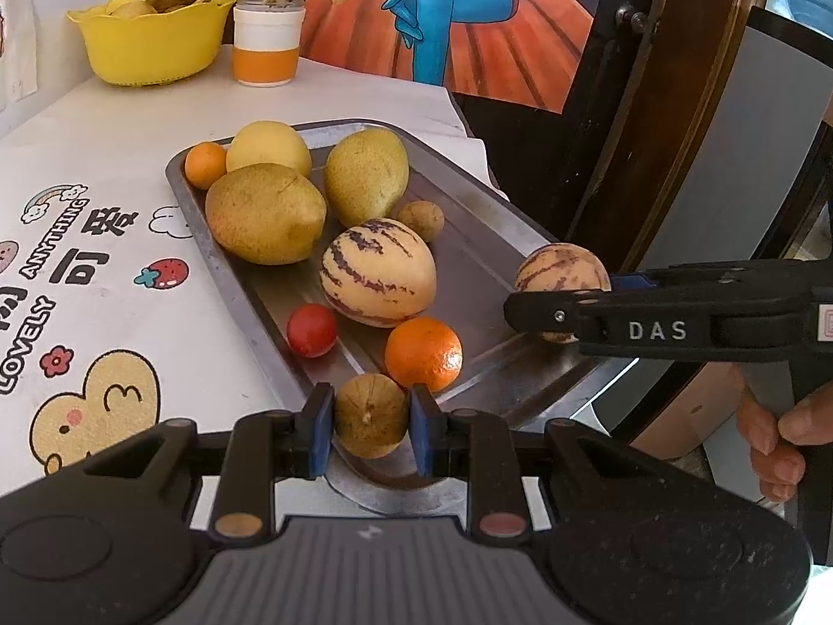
I'm trying to tell which is farther from the camera, the yellow bowl or the cherry tomato.
=> When the yellow bowl and the cherry tomato are compared by camera distance, the farther is the yellow bowl.
The white-and-orange cup vs the small tan round fruit, which is nearer the lens?
=> Between the white-and-orange cup and the small tan round fruit, the lens is nearest to the small tan round fruit.
In the real world, how wide is the cherry tomato? [cm]
=> In reality, the cherry tomato is 2.3 centimeters wide.
Estimate the true distance between the white-and-orange cup at (x=267, y=47) and the striped melon at (x=378, y=273). [cm]
=> The white-and-orange cup and the striped melon sit about 37.6 centimeters from each other.
